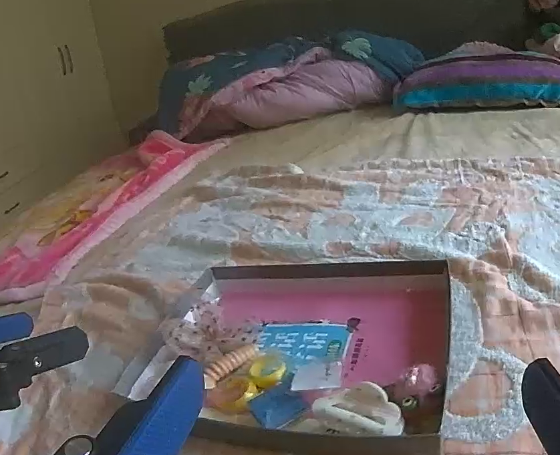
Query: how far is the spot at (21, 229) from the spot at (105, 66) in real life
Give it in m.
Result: 2.061 m.
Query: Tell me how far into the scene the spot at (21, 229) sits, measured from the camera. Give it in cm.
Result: 117.8 cm.
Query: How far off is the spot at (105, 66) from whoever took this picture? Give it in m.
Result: 2.771 m.
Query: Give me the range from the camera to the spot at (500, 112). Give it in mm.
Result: 1033 mm.
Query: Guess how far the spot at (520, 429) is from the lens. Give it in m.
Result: 0.237 m.
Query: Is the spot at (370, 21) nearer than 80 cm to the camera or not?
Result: No.
